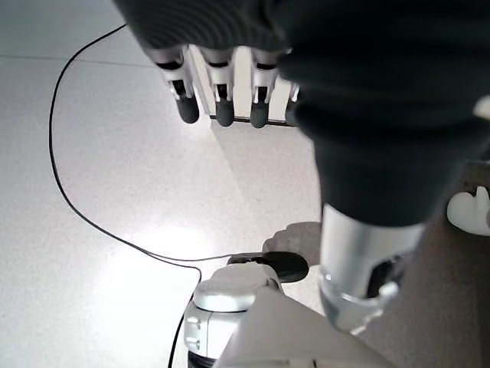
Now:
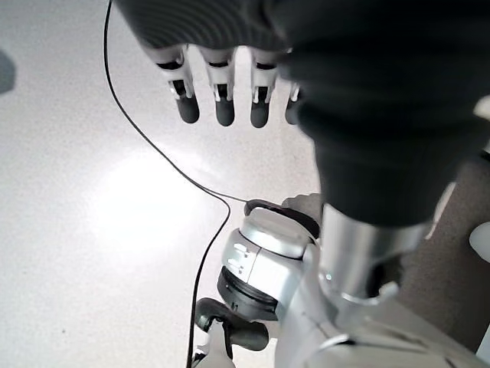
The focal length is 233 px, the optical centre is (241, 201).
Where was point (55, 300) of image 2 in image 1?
out of view
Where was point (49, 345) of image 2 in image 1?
out of view
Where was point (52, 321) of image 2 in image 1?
out of view
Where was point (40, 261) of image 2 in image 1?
out of view
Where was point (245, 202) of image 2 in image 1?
[226, 261]
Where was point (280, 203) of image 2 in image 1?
[260, 249]
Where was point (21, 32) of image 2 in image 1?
out of view
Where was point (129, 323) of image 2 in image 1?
out of view
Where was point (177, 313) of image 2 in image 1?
out of view
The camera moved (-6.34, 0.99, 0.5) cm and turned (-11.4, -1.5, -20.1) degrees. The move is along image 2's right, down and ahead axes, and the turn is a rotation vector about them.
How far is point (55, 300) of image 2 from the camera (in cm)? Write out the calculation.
Match in image 1: out of view, so can't triangulate
Depth ≈ 60.8 cm
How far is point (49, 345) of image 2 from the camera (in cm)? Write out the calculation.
Match in image 1: out of view, so can't triangulate
Depth ≈ 59.9 cm
